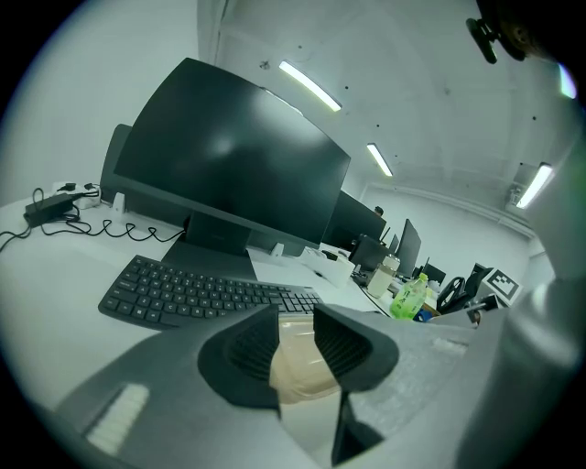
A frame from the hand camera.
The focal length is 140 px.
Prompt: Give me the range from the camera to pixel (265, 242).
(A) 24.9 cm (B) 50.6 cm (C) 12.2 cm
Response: (B)

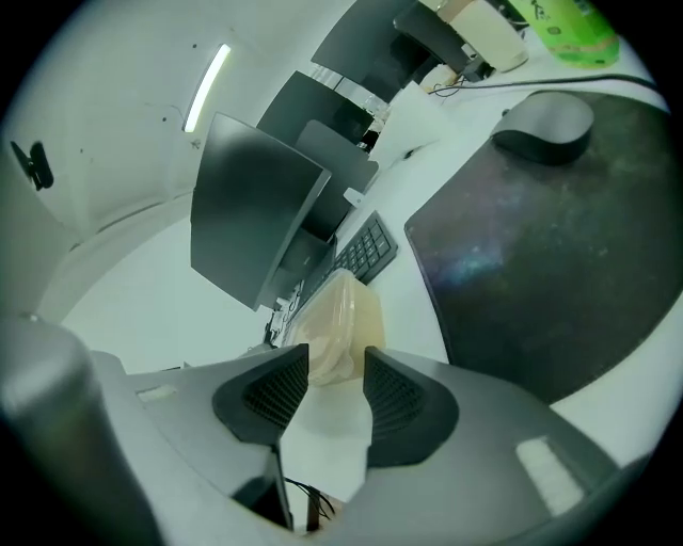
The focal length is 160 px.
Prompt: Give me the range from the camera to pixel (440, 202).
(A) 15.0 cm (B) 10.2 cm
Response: (A)

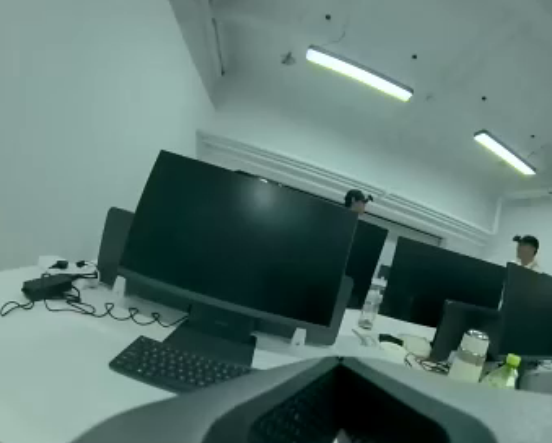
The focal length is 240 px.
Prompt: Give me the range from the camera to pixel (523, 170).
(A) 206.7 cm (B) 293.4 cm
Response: (A)

